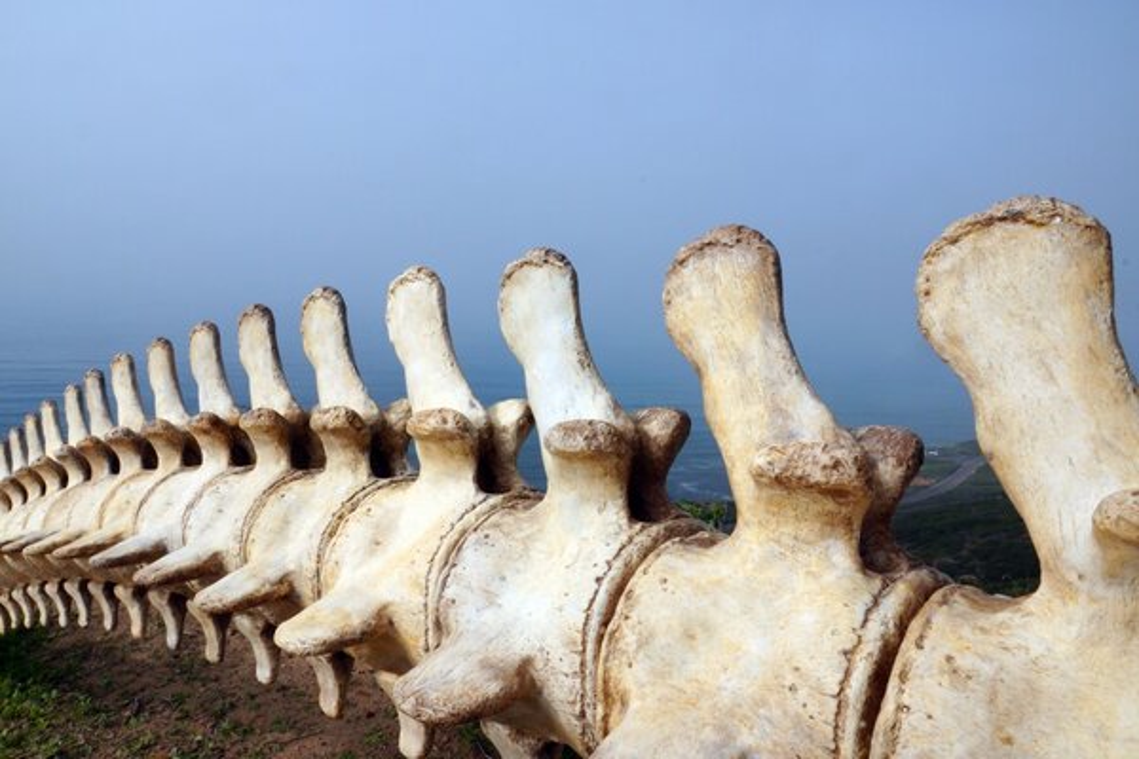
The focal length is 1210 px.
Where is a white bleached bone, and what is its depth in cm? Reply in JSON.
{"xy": [540, 543], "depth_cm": 157.9}
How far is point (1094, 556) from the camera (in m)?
1.15
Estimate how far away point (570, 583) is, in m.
1.49
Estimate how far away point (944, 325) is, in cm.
125.5
